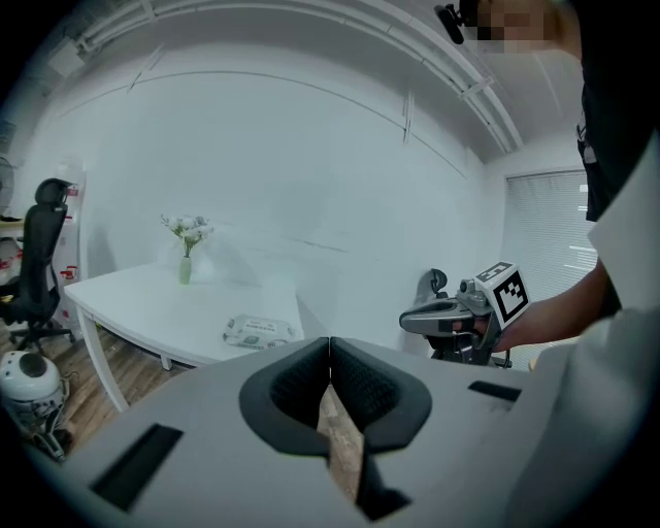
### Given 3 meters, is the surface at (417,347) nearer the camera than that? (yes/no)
Yes.

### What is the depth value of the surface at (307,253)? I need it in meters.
Approximately 1.032 meters.

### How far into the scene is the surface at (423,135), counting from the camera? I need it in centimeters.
Approximately 127.2 centimeters.

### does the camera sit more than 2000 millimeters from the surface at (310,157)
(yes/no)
No.

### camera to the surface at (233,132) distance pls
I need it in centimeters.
Depth: 76.7 centimeters.

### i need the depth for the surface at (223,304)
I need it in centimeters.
Estimated at 59.7 centimeters.

